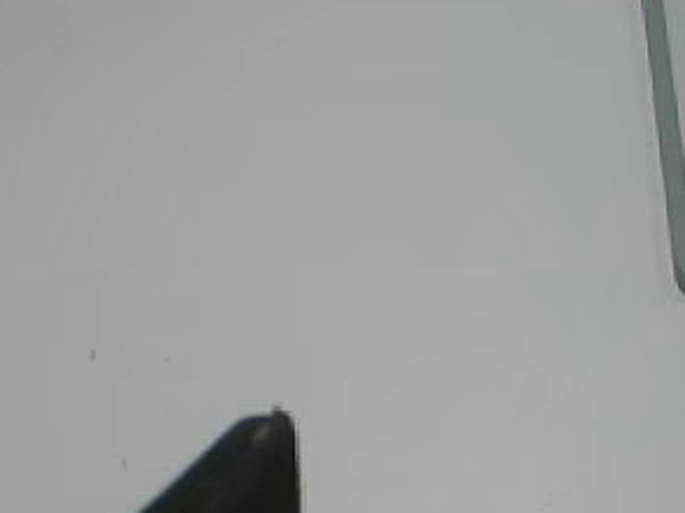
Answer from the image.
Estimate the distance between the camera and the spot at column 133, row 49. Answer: 530 mm, roughly.
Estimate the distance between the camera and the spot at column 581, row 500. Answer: 355 mm, roughly.
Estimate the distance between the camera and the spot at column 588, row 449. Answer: 365 mm, roughly.
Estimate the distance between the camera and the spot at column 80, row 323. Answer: 440 mm, roughly.
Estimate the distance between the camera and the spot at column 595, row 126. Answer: 447 mm, roughly.
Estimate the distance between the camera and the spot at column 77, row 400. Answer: 419 mm, roughly.
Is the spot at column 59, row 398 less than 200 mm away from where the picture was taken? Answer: no
